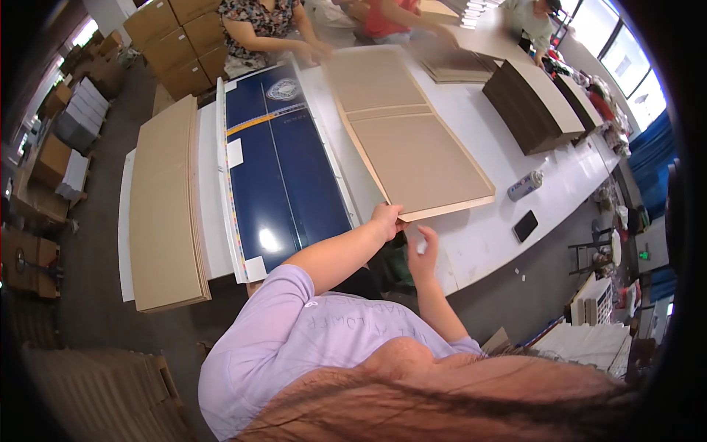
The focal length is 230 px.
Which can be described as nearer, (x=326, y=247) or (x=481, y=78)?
(x=326, y=247)

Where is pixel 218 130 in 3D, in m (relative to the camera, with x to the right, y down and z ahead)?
(-0.469, -0.342, 0.748)

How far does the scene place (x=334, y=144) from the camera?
75.8cm

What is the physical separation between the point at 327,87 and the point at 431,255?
79.0cm

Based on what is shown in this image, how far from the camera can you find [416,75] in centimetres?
86.4

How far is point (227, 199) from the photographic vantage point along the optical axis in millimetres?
685

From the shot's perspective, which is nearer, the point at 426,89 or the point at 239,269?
the point at 239,269

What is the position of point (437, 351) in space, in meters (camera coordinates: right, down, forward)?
(0.142, 0.192, 0.262)

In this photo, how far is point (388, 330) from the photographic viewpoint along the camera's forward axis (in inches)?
11.74

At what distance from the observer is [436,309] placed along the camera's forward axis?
0.45m

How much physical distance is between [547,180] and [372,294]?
985 millimetres

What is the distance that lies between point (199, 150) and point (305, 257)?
741 mm

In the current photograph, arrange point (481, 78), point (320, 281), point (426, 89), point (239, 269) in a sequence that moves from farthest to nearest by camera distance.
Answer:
point (481, 78), point (426, 89), point (239, 269), point (320, 281)

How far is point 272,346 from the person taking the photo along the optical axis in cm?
22.0

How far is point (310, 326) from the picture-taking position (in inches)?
10.66

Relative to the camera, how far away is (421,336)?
289mm

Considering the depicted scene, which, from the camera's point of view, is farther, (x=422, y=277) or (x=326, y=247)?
(x=422, y=277)

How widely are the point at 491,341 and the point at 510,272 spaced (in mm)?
509

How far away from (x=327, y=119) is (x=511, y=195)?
2.516ft

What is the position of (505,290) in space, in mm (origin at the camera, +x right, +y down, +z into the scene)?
(1208, 526, 1246)

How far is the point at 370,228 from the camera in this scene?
459mm

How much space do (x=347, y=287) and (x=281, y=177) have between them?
409mm

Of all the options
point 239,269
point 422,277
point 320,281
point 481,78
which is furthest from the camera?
point 481,78
